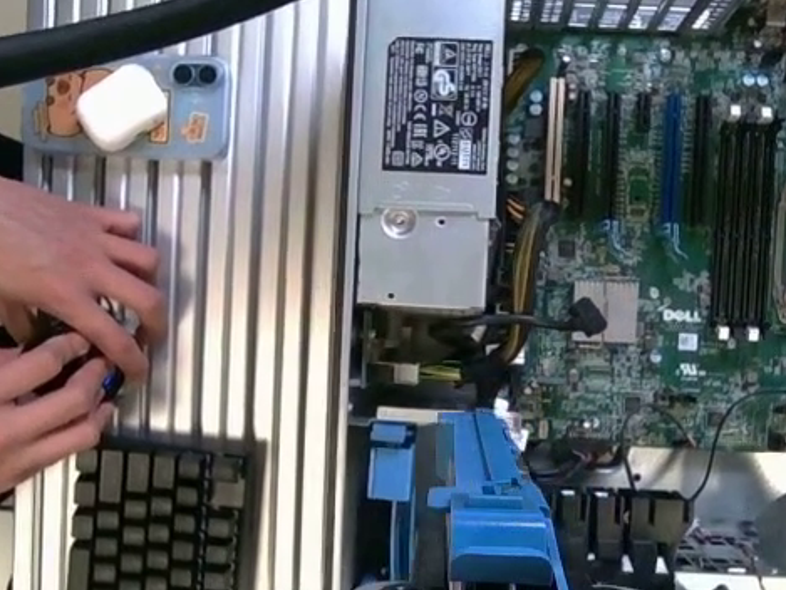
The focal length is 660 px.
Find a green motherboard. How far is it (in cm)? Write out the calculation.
Pixel: (701, 148)
Opposite edges: (736, 448), (739, 36)
Size in pixels = √((739 - 736)² + (448 - 36)²) = 412 px
Actual size ≈ 28.8 cm
Depth = focal length · actual size / size in pixels = 660 · 28.8 / 412 = 46.1 cm
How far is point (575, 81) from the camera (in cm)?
45.8
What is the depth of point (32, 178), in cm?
49.0
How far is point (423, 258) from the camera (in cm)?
31.8
